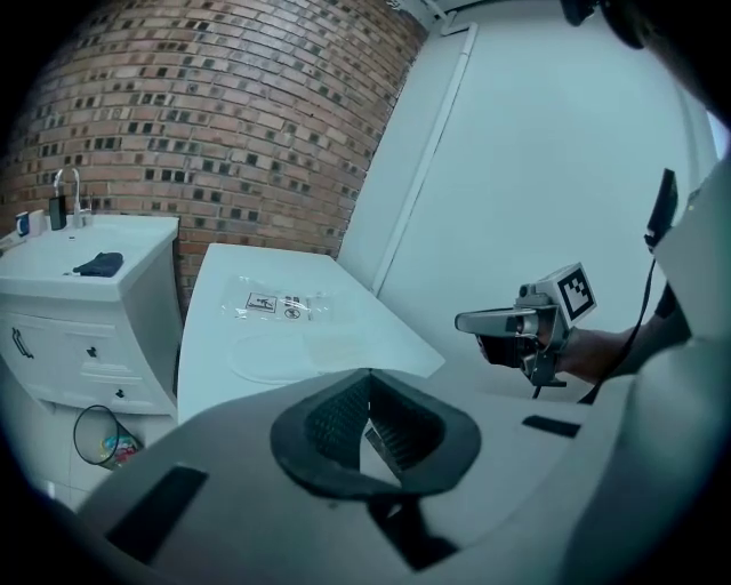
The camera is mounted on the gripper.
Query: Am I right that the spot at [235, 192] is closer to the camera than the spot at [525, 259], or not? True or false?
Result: False.
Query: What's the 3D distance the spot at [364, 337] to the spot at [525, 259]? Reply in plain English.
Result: Estimated: 19.6 inches.
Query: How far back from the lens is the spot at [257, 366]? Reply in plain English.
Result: That's 10.3 inches.
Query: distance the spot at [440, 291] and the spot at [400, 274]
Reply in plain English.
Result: About 7.5 inches.
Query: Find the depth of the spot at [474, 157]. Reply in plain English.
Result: About 18.1 inches from the camera.
